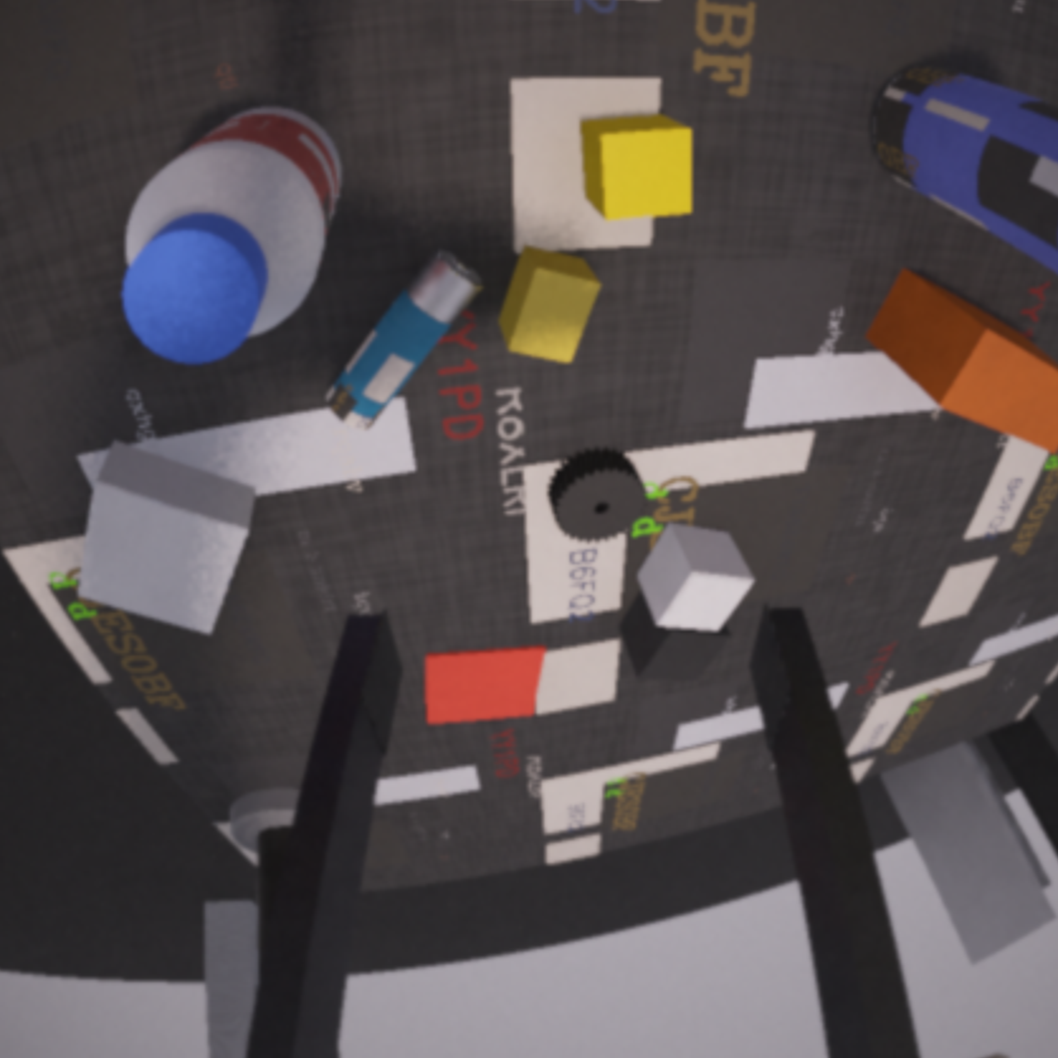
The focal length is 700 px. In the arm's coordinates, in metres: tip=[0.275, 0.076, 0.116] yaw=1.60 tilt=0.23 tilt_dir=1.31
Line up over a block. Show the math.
Block: at (547, 304)
Where the gripper would land: (475, 293)
Gap right in the image ≈ 0.022 m
Gap up in the image ≈ 0.003 m
Image right, in the arm's axes = (cos(yaw), sin(yaw)) = (cos(1.60), sin(1.60)) = (-0.029, 1.000)
Image up, in the arm's axes = (-sin(yaw), cos(yaw)) = (-1.000, -0.029)
Move = gap right × image right + gap up × image up = 0.022 × (-0.029, 1.000) + 0.003 × (-1.000, -0.029) = (-0.004, 0.022) m
Goal = tip + move = (0.275, 0.076) + (-0.004, 0.022) = (0.271, 0.098) m
Distance to move = √((-0.004)² + 0.022²) = 0.022 m
Lined up to begin with (within 0.02 m)? 0.022 ≥ 0.02, so no
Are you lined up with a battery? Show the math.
Battery: at (403, 340)
Where the gripper would land: (475, 293)
Gap right in the image ≈ -0.027 m
Gap up in the image ≈ -0.004 m
Image right, in the arm's axes = (cos(yaw), sin(yaw)) = (cos(1.60), sin(1.60)) = (-0.029, 1.000)
Image up, in the arm's axes = (-sin(yaw), cos(yaw)) = (-1.000, -0.029)
Move = gap right × image right + gap up × image up = -0.027 × (-0.029, 1.000) + (-0.004) × (-1.000, -0.029) = (0.005, -0.027) m
Goal = tip + move = (0.275, 0.076) + (0.005, -0.027) = (0.280, 0.049) m
Distance to move = √(0.005² + (-0.027)²) = 0.027 m
Lined up (within 0.02 m)? 0.027 ≥ 0.02, so no
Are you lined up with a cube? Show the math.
Cube: at (636, 165)
Where the gripper would land: (475, 293)
Gap right in the image ≈ 0.051 m
Gap up in the image ≈ 0.052 m
Image right, in the arm's axes = (cos(yaw), sin(yaw)) = (cos(1.60), sin(1.60)) = (-0.029, 1.000)
Image up, in the arm's axes = (-sin(yaw), cos(yaw)) = (-1.000, -0.029)
Move = gap right × image right + gap up × image up = 0.051 × (-0.029, 1.000) + 0.052 × (-1.000, -0.029) = (-0.053, 0.049) m
Goal = tip + move = (0.275, 0.076) + (-0.053, 0.049) = (0.222, 0.125) m
Distance to move = √((-0.053)² + 0.049²) = 0.072 m
Lined up (within 0.02 m)? 0.072 ≥ 0.02, so no
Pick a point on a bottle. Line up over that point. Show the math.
Bottle: at (231, 234)
Where the gripper would land: (475, 293)
Gap right in the image ≈ -0.056 m
Gap up in the image ≈ 0.066 m
Image right, in the arm's axes = (cos(yaw), sin(yaw)) = (cos(1.60), sin(1.60)) = (-0.029, 1.000)
Image up, in the arm's axes = (-sin(yaw), cos(yaw)) = (-1.000, -0.029)
Move = gap right × image right + gap up × image up = -0.056 × (-0.029, 1.000) + 0.066 × (-1.000, -0.029) = (-0.064, -0.058) m
Goal = tip + move = (0.275, 0.076) + (-0.064, -0.058) = (0.211, 0.018) m
Distance to move = √((-0.064)² + (-0.058)²) = 0.086 m
Lined up to begin with (within 0.02 m)? 0.086 ≥ 0.02, so no
